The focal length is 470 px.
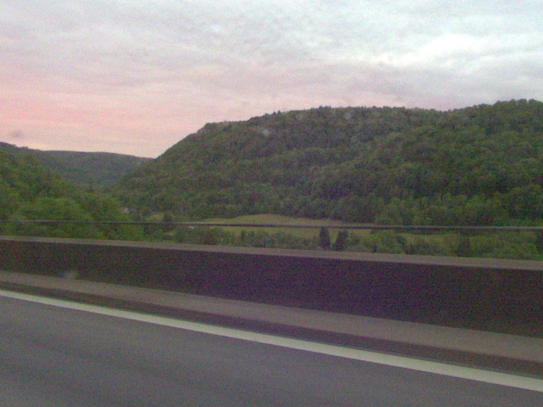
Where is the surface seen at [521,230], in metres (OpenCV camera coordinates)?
(2.71, 0.29, 4.90)

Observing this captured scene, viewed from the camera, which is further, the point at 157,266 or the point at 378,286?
the point at 157,266

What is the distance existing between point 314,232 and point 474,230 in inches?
83.6

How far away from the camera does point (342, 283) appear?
235 inches

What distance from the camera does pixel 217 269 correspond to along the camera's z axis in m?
7.34

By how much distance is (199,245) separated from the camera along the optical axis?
8.16m

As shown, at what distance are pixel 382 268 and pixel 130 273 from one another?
4827 millimetres

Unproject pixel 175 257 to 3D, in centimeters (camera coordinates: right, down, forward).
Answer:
(-157, 85, 783)

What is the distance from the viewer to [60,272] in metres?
9.88

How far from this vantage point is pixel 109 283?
884 cm

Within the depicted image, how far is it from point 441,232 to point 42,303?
21.4 ft

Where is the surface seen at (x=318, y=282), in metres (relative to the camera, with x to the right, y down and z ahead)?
(0.64, 1.01, 6.21)

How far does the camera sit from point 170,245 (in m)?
8.37

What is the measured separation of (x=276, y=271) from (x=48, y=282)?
5.24 m

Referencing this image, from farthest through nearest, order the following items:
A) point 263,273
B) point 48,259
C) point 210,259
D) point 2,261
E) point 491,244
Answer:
point 2,261 → point 48,259 → point 210,259 → point 263,273 → point 491,244

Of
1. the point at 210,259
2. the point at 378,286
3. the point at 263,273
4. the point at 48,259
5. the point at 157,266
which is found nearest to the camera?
the point at 378,286

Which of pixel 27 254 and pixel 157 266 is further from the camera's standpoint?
pixel 27 254

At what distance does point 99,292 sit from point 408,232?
5.27 meters

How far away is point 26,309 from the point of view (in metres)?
7.56

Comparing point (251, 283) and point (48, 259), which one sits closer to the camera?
point (251, 283)

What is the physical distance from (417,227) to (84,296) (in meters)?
5.69

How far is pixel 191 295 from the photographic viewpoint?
7610mm

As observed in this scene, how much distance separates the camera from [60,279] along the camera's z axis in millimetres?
9600
